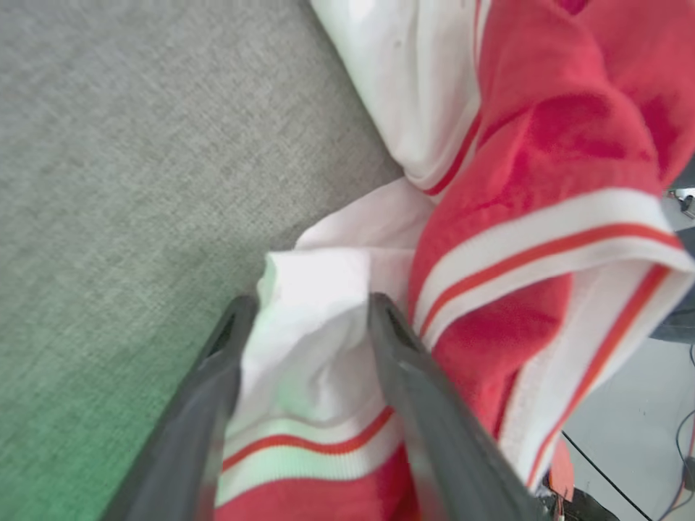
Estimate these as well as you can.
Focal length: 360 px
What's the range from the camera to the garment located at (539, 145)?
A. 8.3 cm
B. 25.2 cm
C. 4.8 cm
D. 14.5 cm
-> A
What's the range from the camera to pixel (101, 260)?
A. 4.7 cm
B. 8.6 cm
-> B
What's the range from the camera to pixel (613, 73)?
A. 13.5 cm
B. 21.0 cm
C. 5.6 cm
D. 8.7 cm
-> D
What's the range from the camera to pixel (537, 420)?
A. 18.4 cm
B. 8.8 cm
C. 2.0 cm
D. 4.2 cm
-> B
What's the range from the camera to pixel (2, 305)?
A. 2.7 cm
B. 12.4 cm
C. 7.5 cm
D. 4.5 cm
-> C
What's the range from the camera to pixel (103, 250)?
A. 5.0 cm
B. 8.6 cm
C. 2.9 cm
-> B
